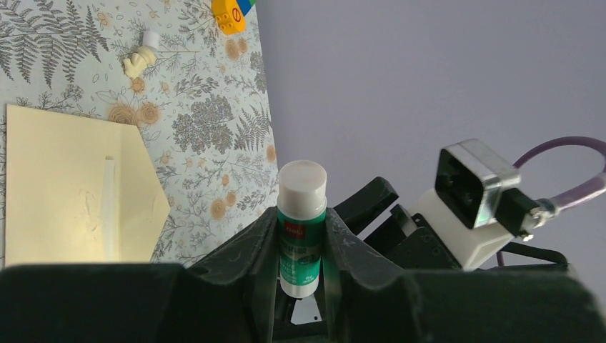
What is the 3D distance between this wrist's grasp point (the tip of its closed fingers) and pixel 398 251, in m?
0.09

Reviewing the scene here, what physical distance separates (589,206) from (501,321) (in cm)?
71.9

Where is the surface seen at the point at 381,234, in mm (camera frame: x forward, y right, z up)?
(231, 58, -45)

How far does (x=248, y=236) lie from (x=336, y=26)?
64.2 cm

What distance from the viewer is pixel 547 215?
161 mm

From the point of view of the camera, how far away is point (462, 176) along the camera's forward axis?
0.18m

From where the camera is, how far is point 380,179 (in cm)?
22.4

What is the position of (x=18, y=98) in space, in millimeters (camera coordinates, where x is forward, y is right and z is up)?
(291, -273, 73)

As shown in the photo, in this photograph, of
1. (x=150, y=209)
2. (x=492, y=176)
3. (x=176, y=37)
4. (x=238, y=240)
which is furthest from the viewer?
(x=176, y=37)

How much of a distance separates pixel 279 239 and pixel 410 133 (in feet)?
1.89

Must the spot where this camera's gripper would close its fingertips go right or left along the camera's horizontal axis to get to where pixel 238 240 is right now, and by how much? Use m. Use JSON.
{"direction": "left", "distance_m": 0.019}

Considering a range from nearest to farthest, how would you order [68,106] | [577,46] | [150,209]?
[68,106], [150,209], [577,46]

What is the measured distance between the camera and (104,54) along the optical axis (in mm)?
365

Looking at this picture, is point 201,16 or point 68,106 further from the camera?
point 201,16

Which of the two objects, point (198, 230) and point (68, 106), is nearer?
point (68, 106)

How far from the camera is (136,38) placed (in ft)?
1.33

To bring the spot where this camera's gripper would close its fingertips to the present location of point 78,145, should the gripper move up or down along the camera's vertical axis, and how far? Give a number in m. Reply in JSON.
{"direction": "up", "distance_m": 0.051}

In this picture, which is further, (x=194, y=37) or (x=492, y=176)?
(x=194, y=37)

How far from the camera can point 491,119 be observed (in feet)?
1.89

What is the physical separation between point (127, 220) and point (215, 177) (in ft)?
0.58

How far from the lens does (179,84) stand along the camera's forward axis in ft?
1.54

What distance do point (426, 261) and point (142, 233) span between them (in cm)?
35.8

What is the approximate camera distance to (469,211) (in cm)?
18.2

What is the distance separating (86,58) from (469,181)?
407 millimetres

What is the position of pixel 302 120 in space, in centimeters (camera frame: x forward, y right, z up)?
(73.0, -0.4, 12.9)

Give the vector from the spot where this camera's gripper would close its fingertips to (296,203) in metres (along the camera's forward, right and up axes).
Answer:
(-0.038, -0.001, 0.008)

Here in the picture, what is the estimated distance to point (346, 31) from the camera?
0.64 metres
